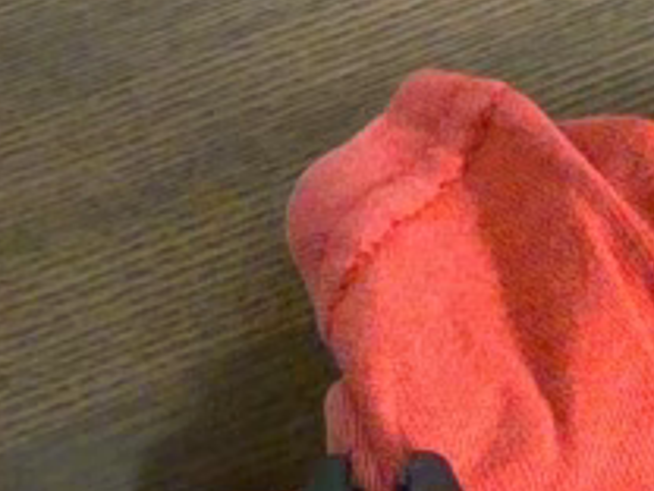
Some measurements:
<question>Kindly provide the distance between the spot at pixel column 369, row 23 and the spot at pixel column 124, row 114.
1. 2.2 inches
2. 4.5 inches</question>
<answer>1</answer>
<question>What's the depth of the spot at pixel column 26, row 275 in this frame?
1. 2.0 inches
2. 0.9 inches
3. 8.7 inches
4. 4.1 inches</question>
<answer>3</answer>
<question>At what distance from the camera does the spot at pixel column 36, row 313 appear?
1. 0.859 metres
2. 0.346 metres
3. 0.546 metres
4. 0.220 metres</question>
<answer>4</answer>
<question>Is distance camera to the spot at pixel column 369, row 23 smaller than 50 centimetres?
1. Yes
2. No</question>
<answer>1</answer>
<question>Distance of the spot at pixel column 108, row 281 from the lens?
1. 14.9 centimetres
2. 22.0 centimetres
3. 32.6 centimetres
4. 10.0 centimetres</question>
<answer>2</answer>
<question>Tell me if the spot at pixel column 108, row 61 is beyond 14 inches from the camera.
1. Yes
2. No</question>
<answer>2</answer>
